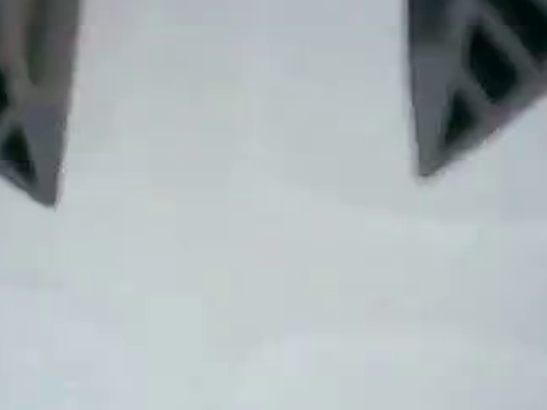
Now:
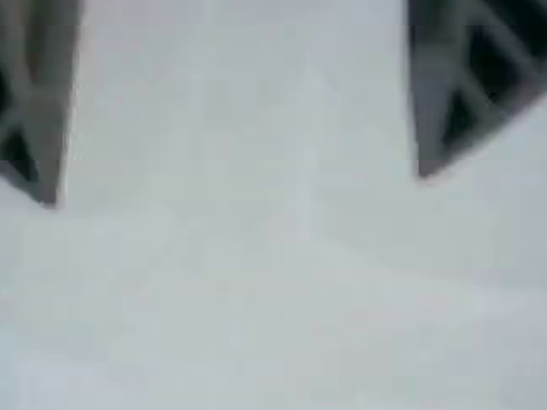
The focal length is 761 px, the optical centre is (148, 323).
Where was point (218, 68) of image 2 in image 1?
[209, 132]
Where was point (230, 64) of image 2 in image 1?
[220, 128]
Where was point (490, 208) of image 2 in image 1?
[464, 238]
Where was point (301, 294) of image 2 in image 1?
[299, 326]
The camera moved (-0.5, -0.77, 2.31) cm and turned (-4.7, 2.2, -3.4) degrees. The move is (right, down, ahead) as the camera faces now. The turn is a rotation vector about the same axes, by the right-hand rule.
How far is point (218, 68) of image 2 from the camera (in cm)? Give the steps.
Same point in image 1: (209, 132)
Lens distortion: small
Corrected for the turn = (209, 132) rotated by (4.7, -2.2, 3.4) degrees = (194, 68)
Parallax in x = 194 - 218 = -24 px
Pixels from centre = 194 - 148 = 46 px
Depth = (focal length * move right - pixels from centre * move ahead) / parallax = (761 * (-0.5) - 46 * 2.31) / (-24) = (-380.5 - 106.26) / (-24) = -486.76 / (-24) = 20.3 cm
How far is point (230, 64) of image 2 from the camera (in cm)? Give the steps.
Same point in image 1: (220, 128)
Lens distortion: small
Corrected for the turn = (220, 128) rotated by (4.7, -2.2, 3.4) degrees = (206, 65)
Parallax in x = 206 - 230 = -24 px
Pixels from centre = 206 - 148 = 58 px
Depth = (focal length * move right - pixels from centre * move ahead) / parallax = (761 * (-0.5) - 58 * 2.31) / (-24) = (-380.5 - 133.98) / (-24) = -514.48 / (-24) = 21.4 cm
